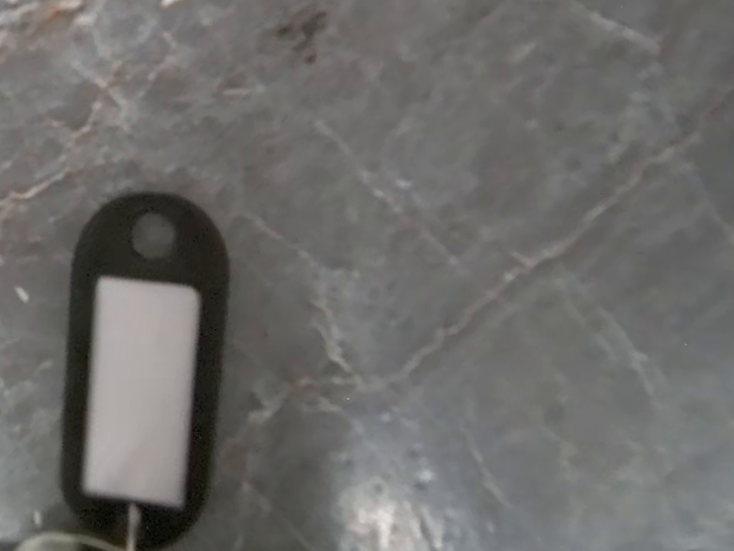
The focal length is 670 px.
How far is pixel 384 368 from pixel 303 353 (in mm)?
11

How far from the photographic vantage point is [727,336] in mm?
113

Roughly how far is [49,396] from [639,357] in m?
0.082

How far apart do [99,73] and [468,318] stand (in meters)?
0.060

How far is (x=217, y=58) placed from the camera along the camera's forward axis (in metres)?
0.087

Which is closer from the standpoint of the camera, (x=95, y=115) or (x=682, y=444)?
(x=95, y=115)

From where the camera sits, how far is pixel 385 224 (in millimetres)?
98

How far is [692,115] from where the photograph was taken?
106mm

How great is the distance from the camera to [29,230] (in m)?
0.084

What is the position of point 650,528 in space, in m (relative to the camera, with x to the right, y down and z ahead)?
(0.036, 0.032, 0.116)

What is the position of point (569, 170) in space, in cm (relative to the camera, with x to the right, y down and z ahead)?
(2.5, -1.3, 10.3)

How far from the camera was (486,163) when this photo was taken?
100 mm

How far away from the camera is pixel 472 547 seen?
110 millimetres

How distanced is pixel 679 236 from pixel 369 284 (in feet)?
0.133

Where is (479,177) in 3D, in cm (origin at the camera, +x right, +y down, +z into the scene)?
(1.4, -1.3, 10.0)

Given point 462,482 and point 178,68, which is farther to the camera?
point 462,482

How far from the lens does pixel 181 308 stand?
91mm

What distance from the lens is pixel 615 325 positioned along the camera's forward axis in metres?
0.109

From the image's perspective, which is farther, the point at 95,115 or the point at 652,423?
the point at 652,423

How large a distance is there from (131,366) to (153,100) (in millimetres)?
35

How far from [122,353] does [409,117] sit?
0.050m
